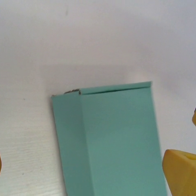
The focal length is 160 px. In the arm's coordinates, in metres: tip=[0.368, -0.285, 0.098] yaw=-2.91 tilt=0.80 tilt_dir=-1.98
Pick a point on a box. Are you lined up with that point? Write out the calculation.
Box: at (115, 139)
Spot straight below the gripper: (41, 142)
Error right in the picture ≈ 0.058 m
Error up in the picture ≈ 0.005 m
Picture right, in the arm's axes = (cos(yaw), sin(yaw)) = (cos(-2.91), sin(-2.91)) = (-0.973, -0.230)
Picture up, in the arm's axes = (-sin(yaw), cos(yaw)) = (0.230, -0.973)
Move = error right × picture right + error up × picture up = 0.058 × (-0.973, -0.230) + 0.005 × (0.230, -0.973) = (-0.055, -0.018) m
Target = tip + move = (0.368, -0.285) + (-0.055, -0.018) = (0.313, -0.303) m
Length of the move = √((-0.055)² + (-0.018)²) = 0.058 m
Lined up (within 0.02 m)? 0.058 ≥ 0.02, so no
